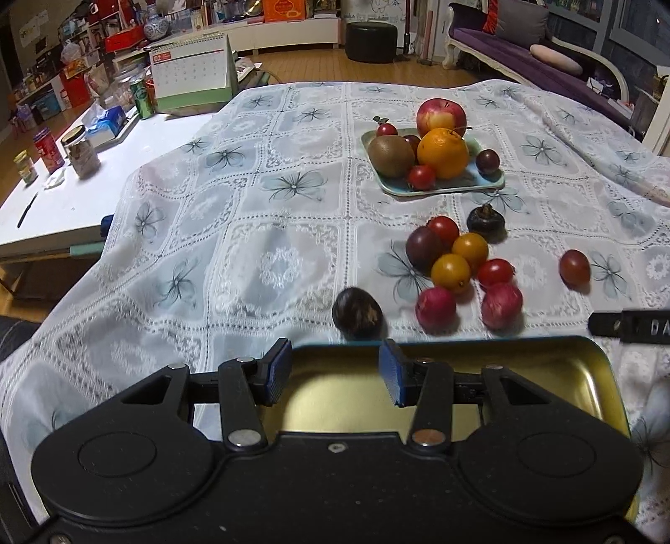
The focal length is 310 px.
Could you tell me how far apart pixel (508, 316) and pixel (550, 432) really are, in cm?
20.9
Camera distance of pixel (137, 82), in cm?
71.5
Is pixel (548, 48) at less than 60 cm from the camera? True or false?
false
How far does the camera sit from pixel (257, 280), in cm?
28.8
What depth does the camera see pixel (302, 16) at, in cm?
195.4
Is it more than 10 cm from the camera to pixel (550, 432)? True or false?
false
